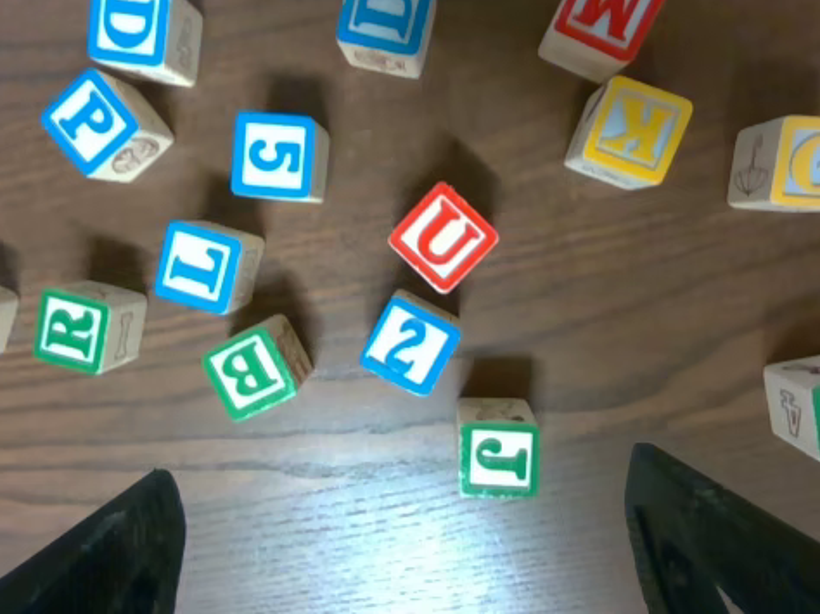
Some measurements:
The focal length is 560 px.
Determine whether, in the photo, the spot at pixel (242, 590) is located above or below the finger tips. below
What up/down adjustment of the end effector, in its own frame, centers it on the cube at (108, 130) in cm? 4.2 cm up
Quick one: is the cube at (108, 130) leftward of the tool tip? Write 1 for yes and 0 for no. 1
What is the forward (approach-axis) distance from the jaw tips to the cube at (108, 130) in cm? 14.6 cm
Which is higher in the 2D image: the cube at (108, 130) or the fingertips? the cube at (108, 130)
